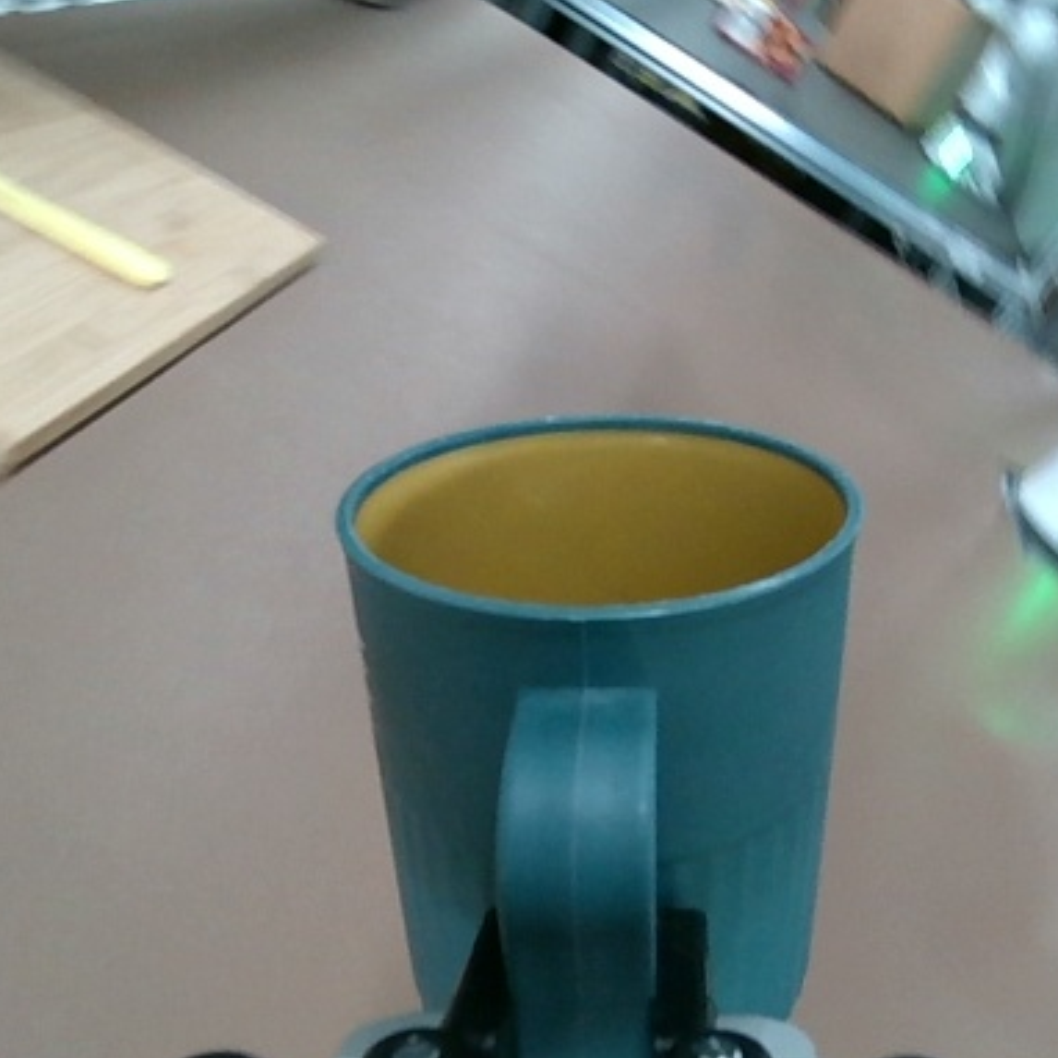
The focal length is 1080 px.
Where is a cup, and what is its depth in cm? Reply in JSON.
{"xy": [655, 635], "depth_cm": 13.1}
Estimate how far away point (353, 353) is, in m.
0.674
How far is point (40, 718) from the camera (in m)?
0.386
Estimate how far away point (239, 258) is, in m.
0.655
